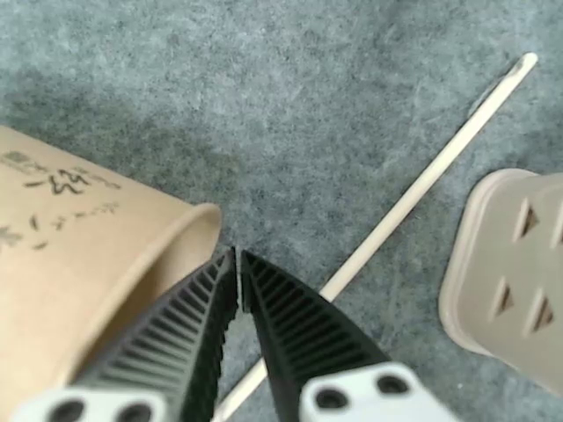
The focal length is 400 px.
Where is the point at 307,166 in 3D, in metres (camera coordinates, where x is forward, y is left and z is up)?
(0.152, -0.010, 0.018)

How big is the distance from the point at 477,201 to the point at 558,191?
1.35 inches

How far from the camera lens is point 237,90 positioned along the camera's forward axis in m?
0.148

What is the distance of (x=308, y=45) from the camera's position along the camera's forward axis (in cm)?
15.0

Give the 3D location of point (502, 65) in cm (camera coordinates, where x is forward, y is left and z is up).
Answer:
(15.8, -8.8, 5.9)

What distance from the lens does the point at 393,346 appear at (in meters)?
0.162

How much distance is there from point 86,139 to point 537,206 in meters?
0.155

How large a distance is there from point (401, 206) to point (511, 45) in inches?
3.07

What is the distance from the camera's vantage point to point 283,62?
150 millimetres

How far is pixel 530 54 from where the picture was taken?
0.161 metres

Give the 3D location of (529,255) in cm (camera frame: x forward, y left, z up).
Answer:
(12.3, -7.6, -1.3)

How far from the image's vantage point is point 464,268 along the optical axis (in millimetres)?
152

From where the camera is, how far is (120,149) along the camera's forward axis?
14.6cm

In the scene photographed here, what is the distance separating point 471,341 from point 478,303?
0.025 metres

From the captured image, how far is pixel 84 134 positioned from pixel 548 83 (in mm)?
183

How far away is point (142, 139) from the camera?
0.147 m

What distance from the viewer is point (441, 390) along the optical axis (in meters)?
0.164
